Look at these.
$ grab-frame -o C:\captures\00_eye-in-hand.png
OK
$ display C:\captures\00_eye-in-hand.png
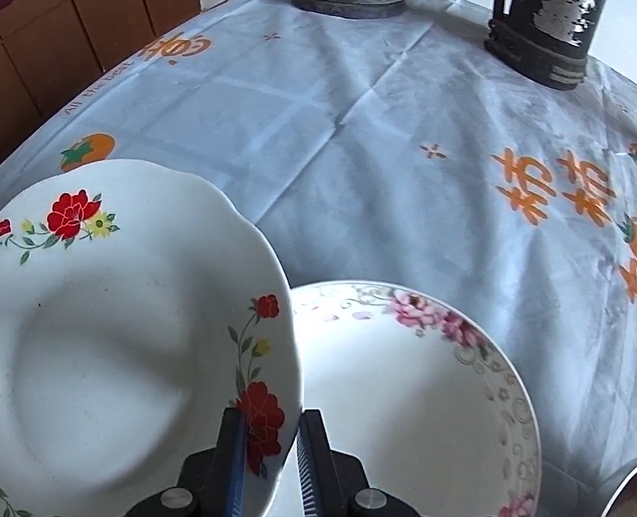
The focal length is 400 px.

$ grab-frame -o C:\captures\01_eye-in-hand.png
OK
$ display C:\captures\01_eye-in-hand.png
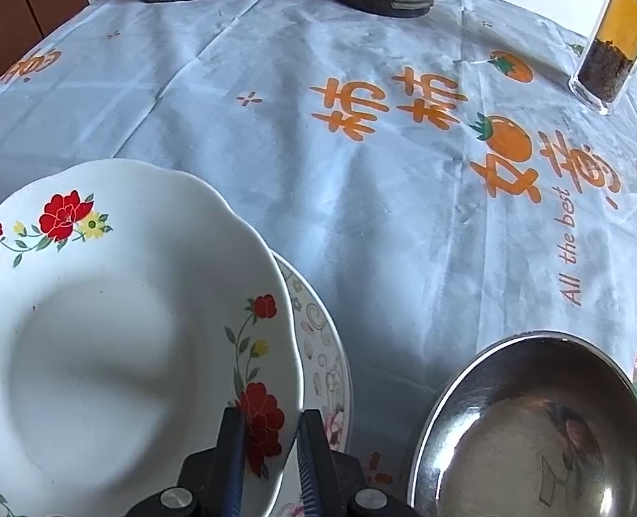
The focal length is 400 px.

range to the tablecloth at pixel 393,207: 25 cm
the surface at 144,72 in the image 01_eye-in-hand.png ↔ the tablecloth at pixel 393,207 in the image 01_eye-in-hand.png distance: 27 cm
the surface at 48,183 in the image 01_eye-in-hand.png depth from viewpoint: 15 cm
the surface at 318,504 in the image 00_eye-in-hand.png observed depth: 7 cm
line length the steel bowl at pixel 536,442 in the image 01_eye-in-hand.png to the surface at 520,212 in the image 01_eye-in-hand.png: 16 cm
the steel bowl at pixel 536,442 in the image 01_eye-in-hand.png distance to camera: 15 cm
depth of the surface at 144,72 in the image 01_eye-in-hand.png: 33 cm
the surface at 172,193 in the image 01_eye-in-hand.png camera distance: 15 cm
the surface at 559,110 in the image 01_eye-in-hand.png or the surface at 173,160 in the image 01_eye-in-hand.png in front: The surface at 173,160 in the image 01_eye-in-hand.png
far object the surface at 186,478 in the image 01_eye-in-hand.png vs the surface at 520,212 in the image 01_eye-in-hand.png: The surface at 520,212 in the image 01_eye-in-hand.png
